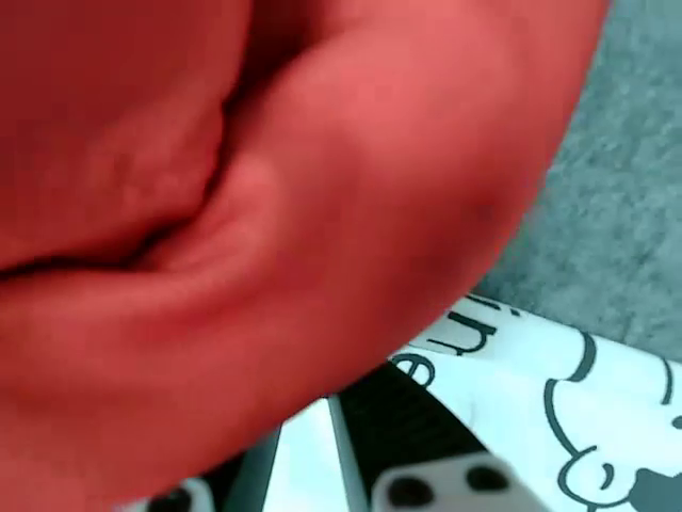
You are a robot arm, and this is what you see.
Say how far the spot at (556, 240) is from the spot at (367, 447). I need it in mm. A rough figure will do. Use a full sentence.
A straight line from the spot at (556, 240) to the spot at (367, 447) would be 57 mm long.
what's the real distance the spot at (654, 219) to the spot at (596, 267)
I need it in mm. A rough figure will do. Use a full sentence.
The estimated distance from the spot at (596, 267) to the spot at (654, 219) is 15 mm.
Please report the distance between the lens and the spot at (367, 447). I need it in mm. A rough figure will do. Use a full sentence.
The distance from the camera to the spot at (367, 447) comes out to 85 mm.
Along the viewing direction, how far away is the spot at (624, 230) in mm? A rough figure will do. Use a full sentence.
Measured from the camera, the spot at (624, 230) is 101 mm away.
